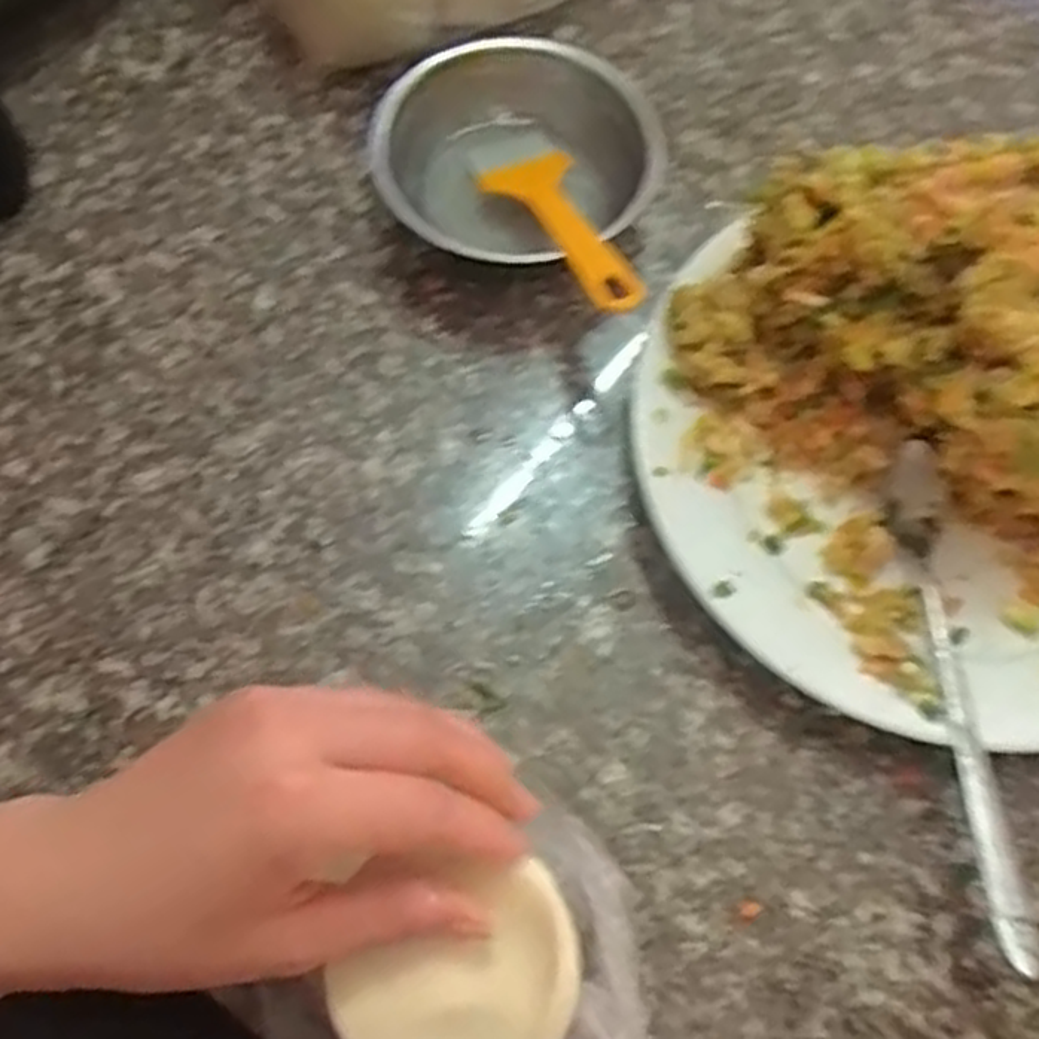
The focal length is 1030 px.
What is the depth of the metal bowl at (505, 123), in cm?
45.1
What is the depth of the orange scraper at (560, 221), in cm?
43.0
